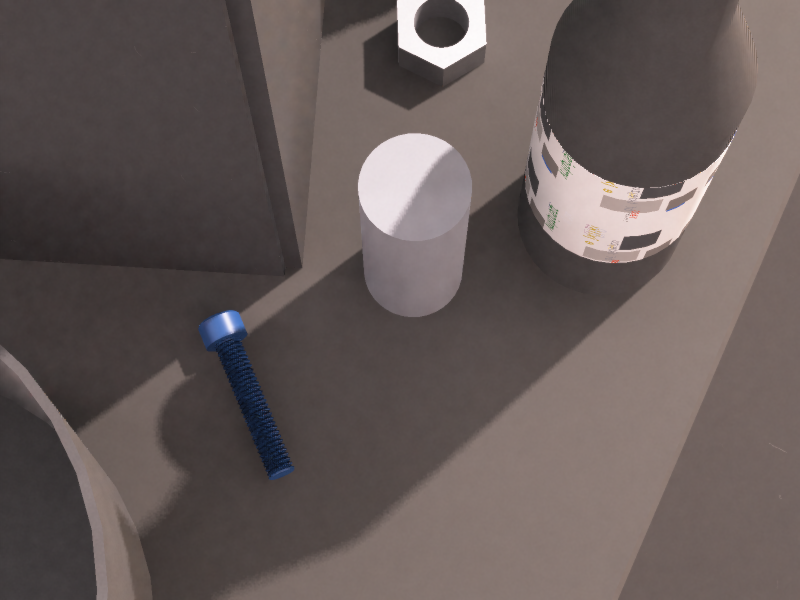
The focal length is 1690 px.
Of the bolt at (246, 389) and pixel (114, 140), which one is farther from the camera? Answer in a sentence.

As for pixel (114, 140) and the bolt at (246, 389), the farther away is the bolt at (246, 389).

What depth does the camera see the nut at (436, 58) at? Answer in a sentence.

Measured from the camera, the nut at (436, 58) is 61.8 cm away.

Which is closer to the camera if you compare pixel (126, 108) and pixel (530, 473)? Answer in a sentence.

Of pixel (126, 108) and pixel (530, 473), nearest the camera position is pixel (126, 108).

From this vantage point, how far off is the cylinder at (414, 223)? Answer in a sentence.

The distance between the lens and the cylinder at (414, 223) is 52.4 cm.

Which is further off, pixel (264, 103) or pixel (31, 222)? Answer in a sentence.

Of pixel (264, 103) and pixel (31, 222), the one with the larger depth is pixel (31, 222).

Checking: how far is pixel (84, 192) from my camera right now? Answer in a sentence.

The scene depth at pixel (84, 192) is 53.6 cm.

